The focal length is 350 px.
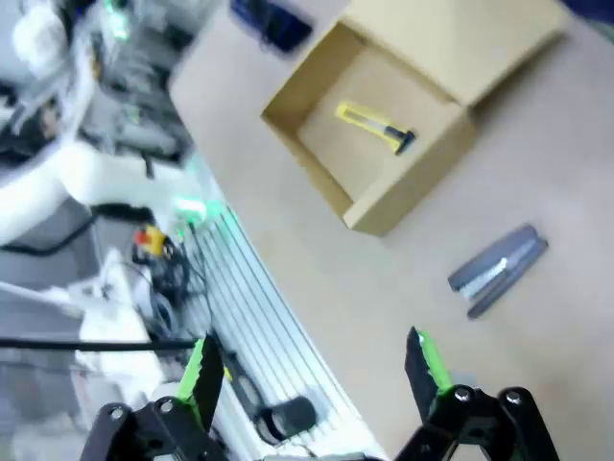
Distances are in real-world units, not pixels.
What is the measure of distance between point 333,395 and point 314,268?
29.0cm

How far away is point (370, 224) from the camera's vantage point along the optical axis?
39.9 centimetres

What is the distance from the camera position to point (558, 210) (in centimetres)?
31.6

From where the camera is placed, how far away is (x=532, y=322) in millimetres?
323

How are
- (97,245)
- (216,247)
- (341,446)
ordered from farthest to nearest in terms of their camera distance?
(97,245)
(216,247)
(341,446)

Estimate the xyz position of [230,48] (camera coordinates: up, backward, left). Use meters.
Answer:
(0.434, -0.704, 0.175)

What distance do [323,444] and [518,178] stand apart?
594mm

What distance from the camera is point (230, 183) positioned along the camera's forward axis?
64.7cm

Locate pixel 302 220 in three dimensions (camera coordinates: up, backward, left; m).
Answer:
(0.028, -0.535, 0.007)

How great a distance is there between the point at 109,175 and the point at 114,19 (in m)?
1.639

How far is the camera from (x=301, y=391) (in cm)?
67.7

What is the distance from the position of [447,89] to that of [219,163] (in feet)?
1.577

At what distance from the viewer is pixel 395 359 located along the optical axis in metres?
0.419

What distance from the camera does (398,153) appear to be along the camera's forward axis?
1.446ft

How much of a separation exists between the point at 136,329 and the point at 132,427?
951 mm

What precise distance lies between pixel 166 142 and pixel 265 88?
6.106ft

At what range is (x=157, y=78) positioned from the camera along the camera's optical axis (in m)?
2.003

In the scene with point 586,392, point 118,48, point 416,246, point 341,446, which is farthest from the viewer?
point 118,48

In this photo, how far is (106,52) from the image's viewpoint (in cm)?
168.6

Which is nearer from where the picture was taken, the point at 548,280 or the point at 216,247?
the point at 548,280

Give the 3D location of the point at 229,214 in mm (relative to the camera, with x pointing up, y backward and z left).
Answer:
(60, -848, 192)

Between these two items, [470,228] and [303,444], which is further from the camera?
[303,444]

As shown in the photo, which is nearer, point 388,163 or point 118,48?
point 388,163
